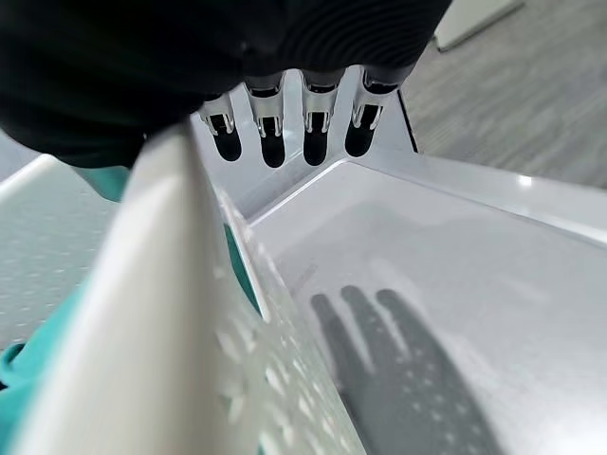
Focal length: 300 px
Guess how far the spot at pixel (191,287) is from the lens. (in centimeters) Number only.
Answer:
6.9
What's the camera's distance to the spot at pixel (601,269)? (in centimeters) Number only.
Answer:
14.9
Which is the far one, the spot at pixel (416,353) or the spot at pixel (93,138)?
Answer:
spot at pixel (416,353)
Check if the spot at pixel (435,353) is closer to camera than the spot at pixel (193,262). True or false?
Answer:
False.
Length of the straight line joining the spot at pixel (191,287) and the spot at pixel (93,138)? (in centimeters) Number only.
Answer:
3.8
What's the distance between the spot at pixel (193,262) and the spot at pixel (435,353)? (in centimeters) Number only.
Answer:
15.2
In this picture, how far from the camera is the spot at pixel (165,161)? (in centimeters) Number only.
Answer:
6.5
Compute the norm of the vector from the spot at pixel (416,353) to the spot at pixel (601,269). (in centimeters) Number only.
Answer:
10.0
